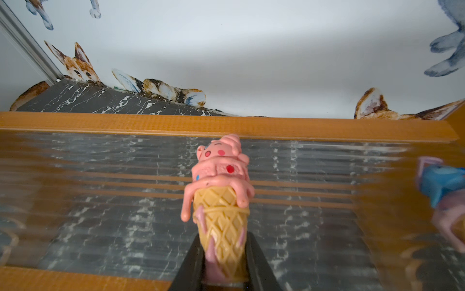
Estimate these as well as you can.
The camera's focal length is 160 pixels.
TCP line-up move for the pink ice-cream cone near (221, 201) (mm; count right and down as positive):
-2, -32
